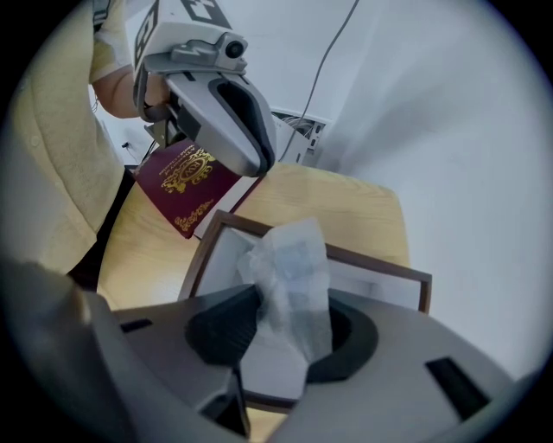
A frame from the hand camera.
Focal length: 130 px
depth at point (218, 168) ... 17.1 centimetres
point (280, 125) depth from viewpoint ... 46.0 centimetres
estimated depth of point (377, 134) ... 29.9 centimetres
